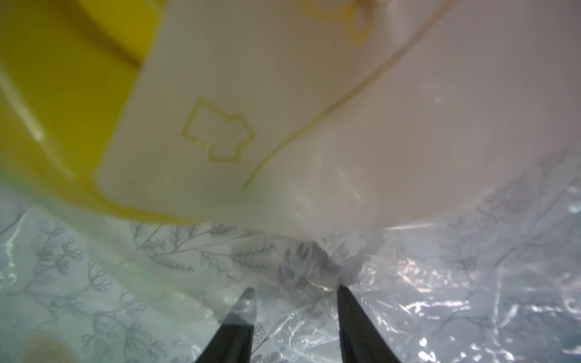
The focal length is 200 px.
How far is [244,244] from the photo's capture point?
0.099 m

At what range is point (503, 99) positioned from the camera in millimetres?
80

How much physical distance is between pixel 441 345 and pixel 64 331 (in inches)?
8.10

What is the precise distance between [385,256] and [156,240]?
114 mm

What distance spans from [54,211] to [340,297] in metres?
0.156

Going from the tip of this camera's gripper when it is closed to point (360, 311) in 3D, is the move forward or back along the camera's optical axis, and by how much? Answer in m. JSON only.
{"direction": "back", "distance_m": 0.018}

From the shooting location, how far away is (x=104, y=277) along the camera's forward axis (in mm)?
112

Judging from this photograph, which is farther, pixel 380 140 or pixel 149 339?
pixel 149 339

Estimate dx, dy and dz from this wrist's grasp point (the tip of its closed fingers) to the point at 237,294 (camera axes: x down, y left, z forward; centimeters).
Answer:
(0.2, 2.9, 0.8)

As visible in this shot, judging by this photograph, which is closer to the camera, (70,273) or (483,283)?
(483,283)

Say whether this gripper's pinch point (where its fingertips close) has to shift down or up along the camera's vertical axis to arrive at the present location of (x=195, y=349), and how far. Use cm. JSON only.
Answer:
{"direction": "down", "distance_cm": 3.4}

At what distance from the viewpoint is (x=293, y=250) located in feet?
0.318

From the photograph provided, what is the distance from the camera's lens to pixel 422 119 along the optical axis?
0.084 m

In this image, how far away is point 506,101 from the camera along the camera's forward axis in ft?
0.261

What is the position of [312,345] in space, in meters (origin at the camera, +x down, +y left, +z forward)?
(0.076, -0.010, 0.102)

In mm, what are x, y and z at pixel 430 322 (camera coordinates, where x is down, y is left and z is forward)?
(60, -63, 93)

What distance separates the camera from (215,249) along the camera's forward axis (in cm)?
10.2

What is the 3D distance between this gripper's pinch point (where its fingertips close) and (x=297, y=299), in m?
0.005

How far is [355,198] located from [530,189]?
0.226 ft

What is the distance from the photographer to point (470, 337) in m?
0.092

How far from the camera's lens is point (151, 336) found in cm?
11.3

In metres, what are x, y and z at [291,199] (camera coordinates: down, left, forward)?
(0.007, 0.001, 0.094)

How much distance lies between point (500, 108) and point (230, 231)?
4.90 inches

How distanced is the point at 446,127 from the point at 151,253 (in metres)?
0.149

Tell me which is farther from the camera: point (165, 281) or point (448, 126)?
point (165, 281)
